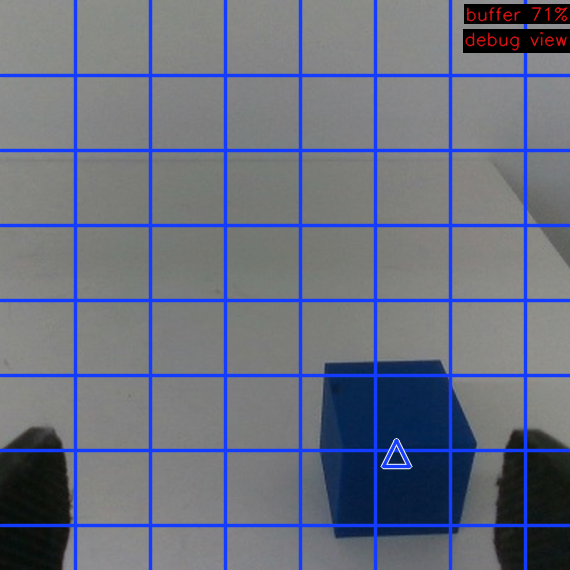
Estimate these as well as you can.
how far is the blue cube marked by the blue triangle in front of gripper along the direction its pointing 122 mm
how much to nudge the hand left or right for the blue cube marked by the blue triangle 48 mm to the right
